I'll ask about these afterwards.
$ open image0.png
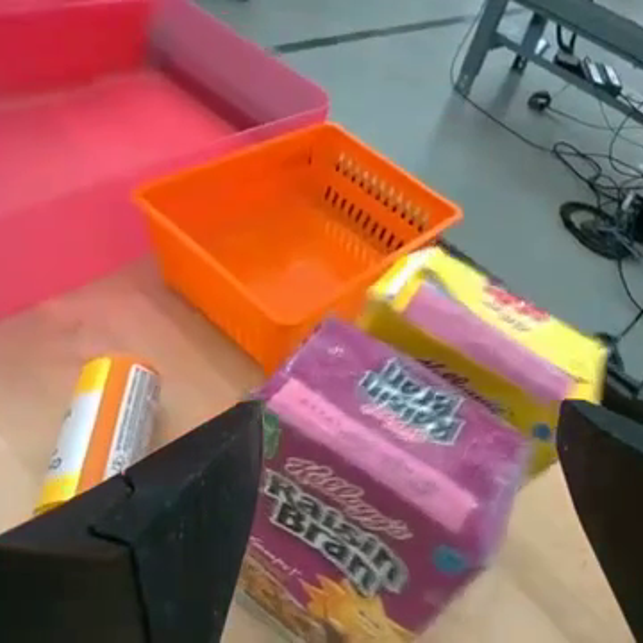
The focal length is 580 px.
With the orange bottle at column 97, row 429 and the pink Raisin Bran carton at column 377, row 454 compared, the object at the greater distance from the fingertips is the orange bottle.
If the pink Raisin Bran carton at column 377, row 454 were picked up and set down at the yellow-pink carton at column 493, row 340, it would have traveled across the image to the right.
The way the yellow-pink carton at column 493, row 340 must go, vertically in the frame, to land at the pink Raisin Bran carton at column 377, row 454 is down.
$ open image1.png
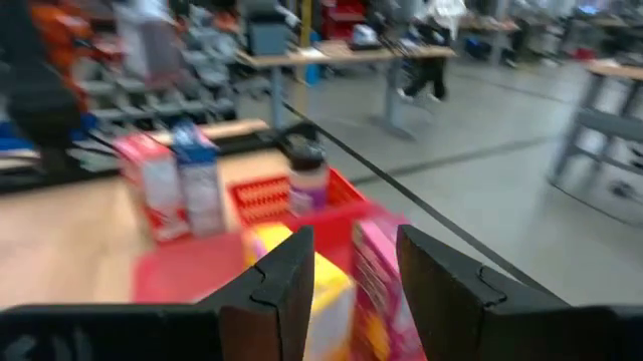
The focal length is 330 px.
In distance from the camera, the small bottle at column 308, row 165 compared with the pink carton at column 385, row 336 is farther.
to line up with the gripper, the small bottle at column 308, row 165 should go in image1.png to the right.
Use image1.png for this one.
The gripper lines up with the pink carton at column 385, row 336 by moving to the right.
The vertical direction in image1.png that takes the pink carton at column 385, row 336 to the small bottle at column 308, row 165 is up.
